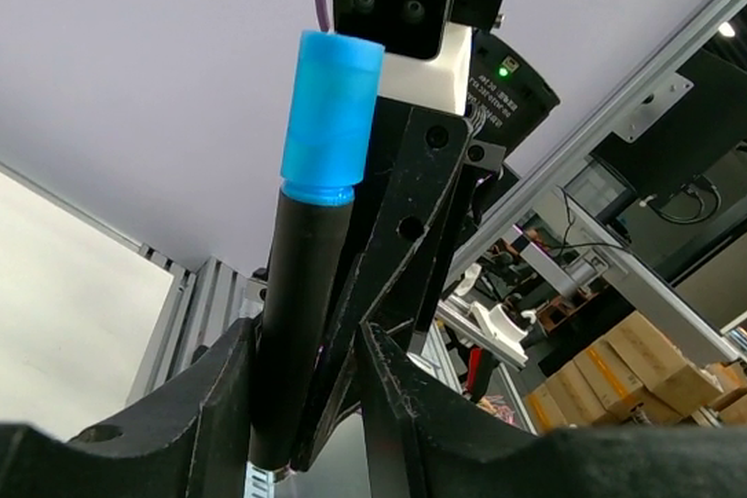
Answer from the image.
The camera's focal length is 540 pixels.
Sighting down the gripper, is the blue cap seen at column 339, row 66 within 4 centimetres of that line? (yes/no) no
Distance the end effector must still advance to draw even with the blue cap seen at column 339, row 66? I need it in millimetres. 20
